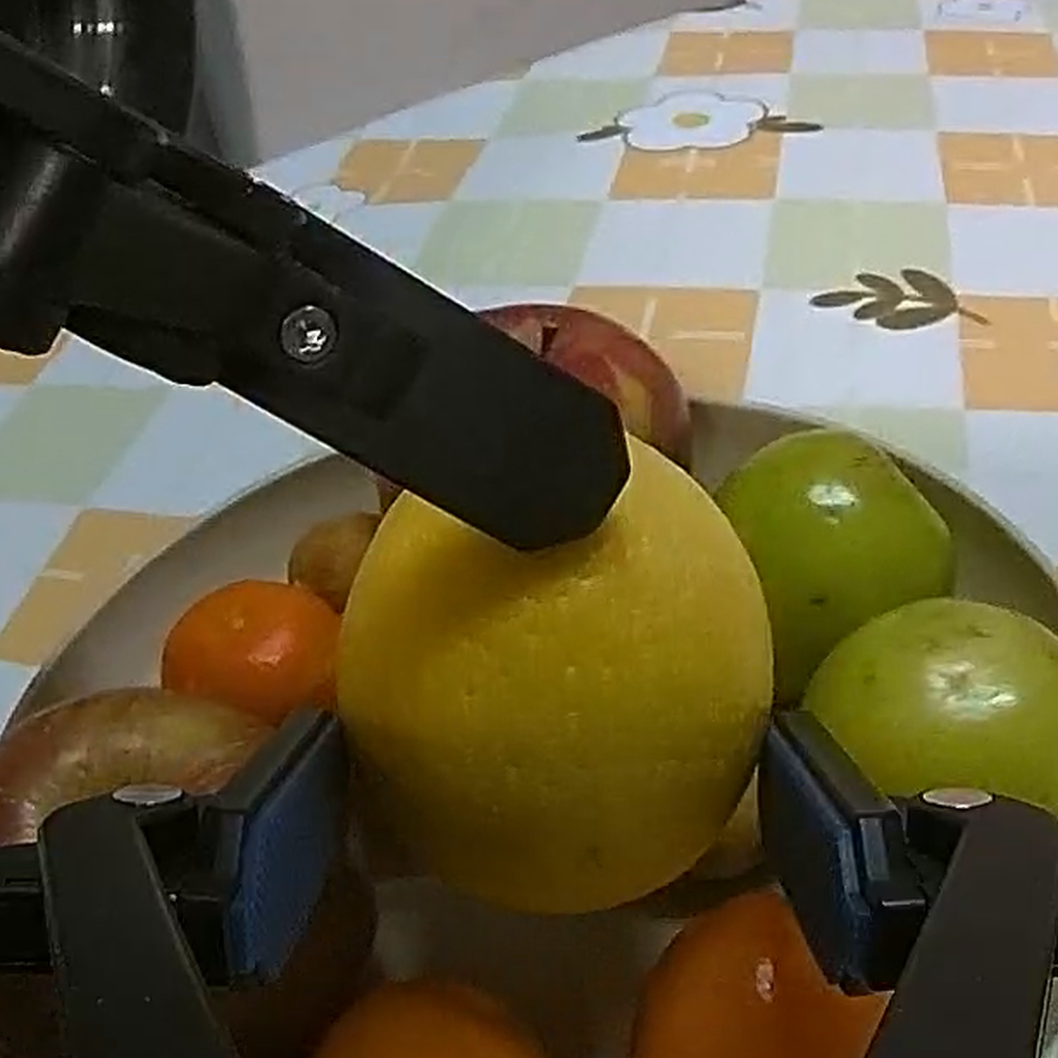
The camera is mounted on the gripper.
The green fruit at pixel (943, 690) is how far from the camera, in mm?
173 mm.
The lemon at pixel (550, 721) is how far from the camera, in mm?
122 mm.
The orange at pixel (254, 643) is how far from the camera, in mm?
222 mm.
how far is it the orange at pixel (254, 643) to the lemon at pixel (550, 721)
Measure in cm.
11.3 cm.
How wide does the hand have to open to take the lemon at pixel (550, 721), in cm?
4.5 cm.
